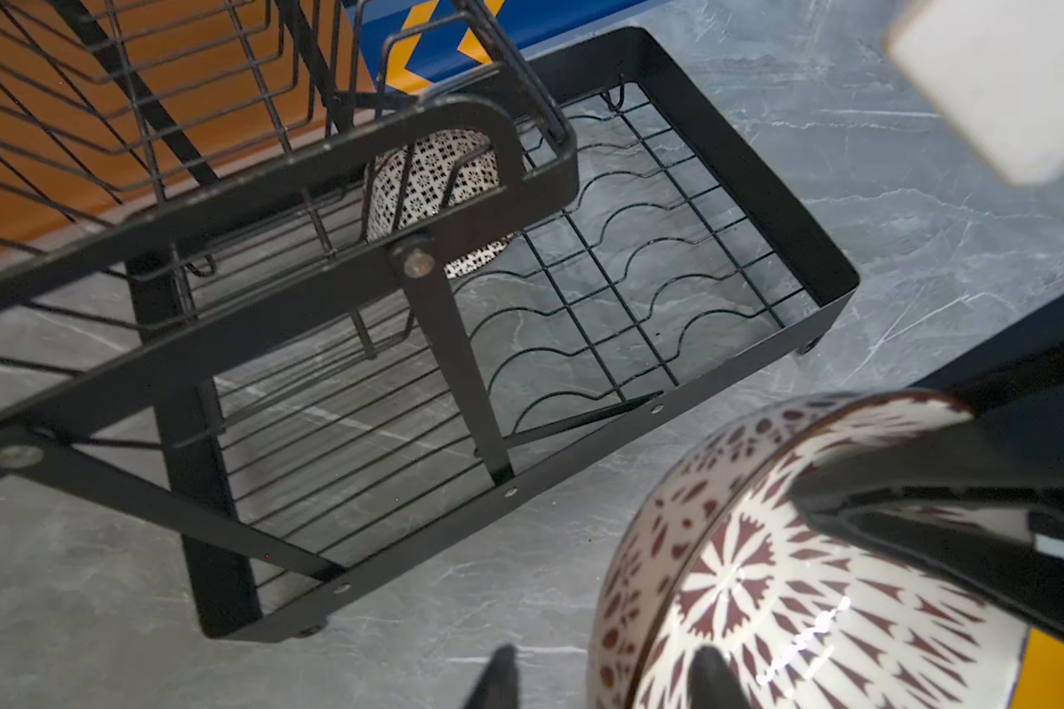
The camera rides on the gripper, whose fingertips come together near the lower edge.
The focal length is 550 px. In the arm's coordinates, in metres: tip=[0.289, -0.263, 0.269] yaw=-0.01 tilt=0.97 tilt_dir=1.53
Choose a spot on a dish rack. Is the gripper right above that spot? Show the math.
Dish rack: pixel (228, 326)
Going straight down, the gripper lands at: (610, 675)
Gap right in the image ≈ -0.090 m
Gap up in the image ≈ 0.068 m
Image right, in the arm's axes = (cos(yaw), sin(yaw)) = (cos(-0.01), sin(-0.01)) = (1.000, -0.010)
Image up, in the arm's axes = (-sin(yaw), cos(yaw)) = (0.010, 1.000)
Move = gap right · image right + gap up · image up = -0.090 · (1.000, -0.010) + 0.068 · (0.010, 1.000) = (-0.089, 0.069) m
New position = tip + move = (0.289, -0.263) + (-0.089, 0.069) = (0.200, -0.194) m
Distance to move = √((-0.089)² + 0.069²) = 0.113 m
Lined up (within 0.02 m)? 0.113 ≥ 0.02, so no
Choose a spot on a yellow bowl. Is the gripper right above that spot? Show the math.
Yellow bowl: pixel (1051, 689)
Going straight down, the gripper lands at: (610, 675)
Gap right in the image ≈ 0.218 m
Gap up in the image ≈ -0.003 m
Image right, in the arm's axes = (cos(yaw), sin(yaw)) = (cos(-0.01), sin(-0.01)) = (1.000, -0.010)
Image up, in the arm's axes = (-sin(yaw), cos(yaw)) = (0.010, 1.000)
Move = gap right · image right + gap up · image up = 0.218 · (1.000, -0.010) + (-0.003) · (0.010, 1.000) = (0.218, -0.005) m
New position = tip + move = (0.289, -0.263) + (0.218, -0.005) = (0.507, -0.268) m
Distance to move = √(0.218² + (-0.005)²) = 0.218 m
Lined up (within 0.02 m)? 0.218 ≥ 0.02, so no
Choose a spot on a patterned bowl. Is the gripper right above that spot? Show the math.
Patterned bowl: pixel (875, 662)
Going straight down, the gripper lands at: (610, 675)
Gap right in the image ≈ 0.078 m
Gap up in the image ≈ 0.004 m
Image right, in the arm's axes = (cos(yaw), sin(yaw)) = (cos(-0.01), sin(-0.01)) = (1.000, -0.010)
Image up, in the arm's axes = (-sin(yaw), cos(yaw)) = (0.010, 1.000)
Move = gap right · image right + gap up · image up = 0.078 · (1.000, -0.010) + 0.004 · (0.010, 1.000) = (0.078, 0.003) m
New position = tip + move = (0.289, -0.263) + (0.078, 0.003) = (0.367, -0.260) m
Distance to move = √(0.078² + 0.003²) = 0.078 m
Lined up (within 0.02 m)? 0.078 ≥ 0.02, so no
